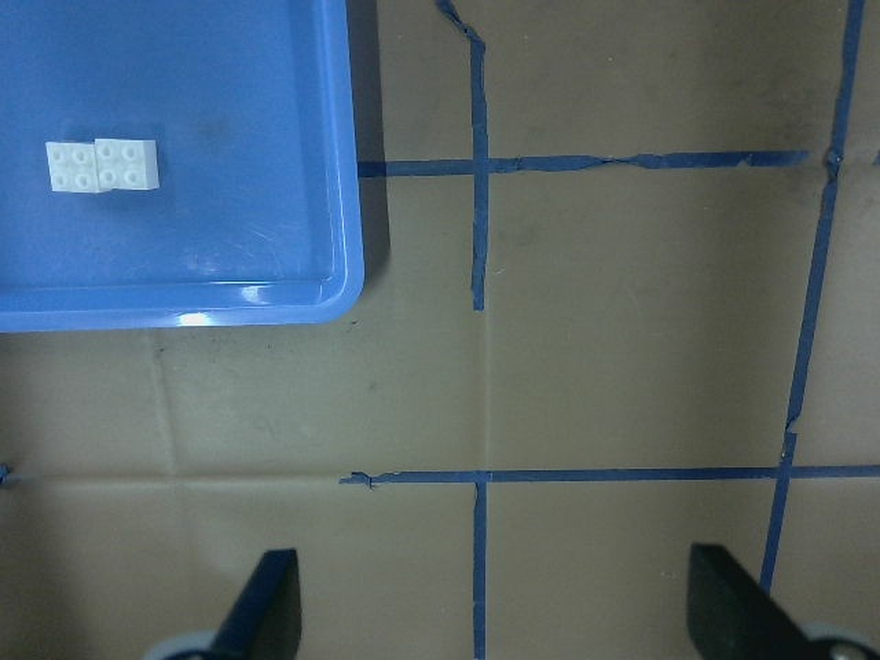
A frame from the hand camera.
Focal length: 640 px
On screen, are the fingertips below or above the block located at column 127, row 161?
In the picture, the fingertips are below the block located at column 127, row 161.
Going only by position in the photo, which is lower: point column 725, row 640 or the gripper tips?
In the photo, point column 725, row 640 appears lower than the gripper tips.
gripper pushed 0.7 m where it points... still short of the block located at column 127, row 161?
No.
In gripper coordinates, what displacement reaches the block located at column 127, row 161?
The gripper should go 22.1 cm to the left, 14.5 cm up and 27.2 cm forward.
